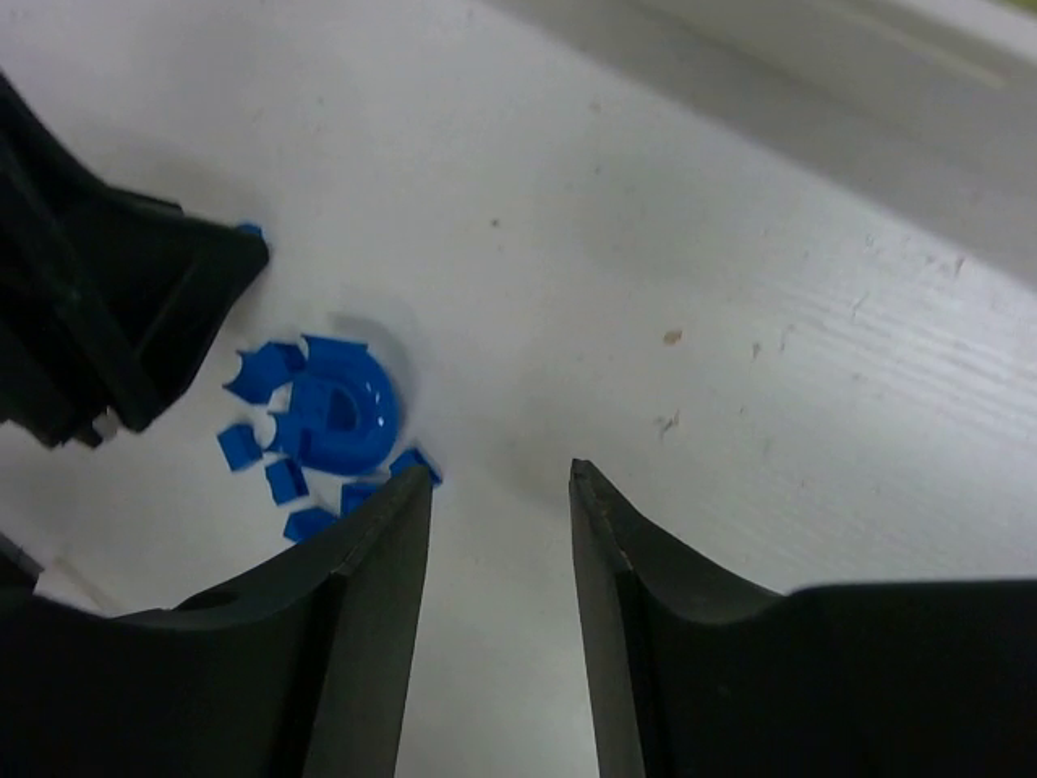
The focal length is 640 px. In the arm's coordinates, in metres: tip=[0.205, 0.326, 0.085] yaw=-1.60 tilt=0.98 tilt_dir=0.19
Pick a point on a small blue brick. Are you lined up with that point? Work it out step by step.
Small blue brick: pixel (243, 453)
Where the gripper would land if it went straight down: (565, 465)
Offset right in the picture ≈ -0.121 m
Offset up in the picture ≈ 0.004 m
Picture right, in the arm's axes = (cos(yaw), sin(yaw)) = (cos(-1.60), sin(-1.60)) = (-0.029, -1.000)
Picture up, in the arm's axes = (-sin(yaw), cos(yaw)) = (1.000, -0.029)
Move = offset right × picture right + offset up × picture up = -0.121 × (-0.029, -1.000) + 0.004 × (1.000, -0.029) = (0.008, 0.121) m
Goal = tip + move = (0.205, 0.326) + (0.008, 0.121) = (0.213, 0.447) m
Length of the move = √(0.008² + 0.121²) = 0.121 m
Lined up (within 0.02 m)? 0.121 ≥ 0.02, so no
